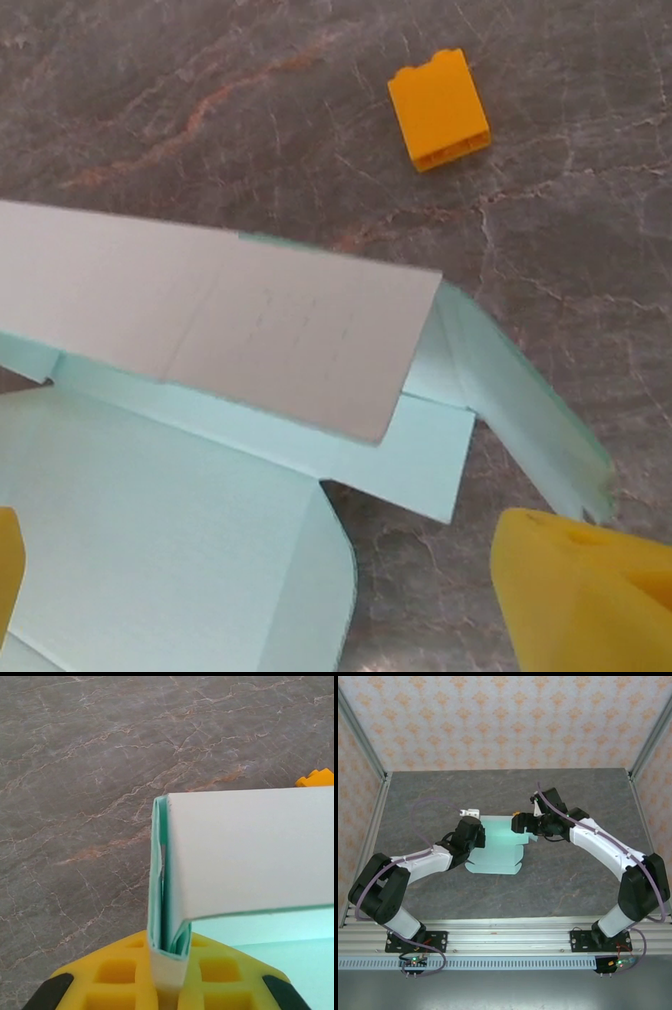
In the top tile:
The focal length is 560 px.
Measured at the fingertips, my distance to the orange cube located at <439, 110> is 20 centimeters.
